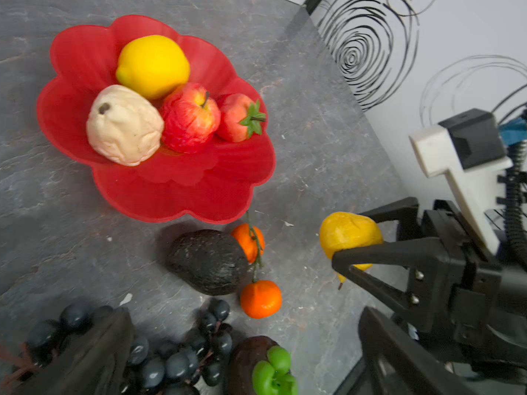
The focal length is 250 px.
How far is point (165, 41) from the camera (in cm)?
28.2
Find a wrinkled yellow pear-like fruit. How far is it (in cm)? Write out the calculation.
Position in the image: (349, 231)
Edge pixels: (320, 240), (375, 222)
Apparent span = sqrt((375 - 320)**2 + (240 - 222)**2) = 58 px
True span ~ 5.1 cm
Depth = focal length * true span / apparent span = 250 * 5.1 / 58 = 22.0 cm
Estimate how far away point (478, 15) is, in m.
0.508
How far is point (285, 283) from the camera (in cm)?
31.7
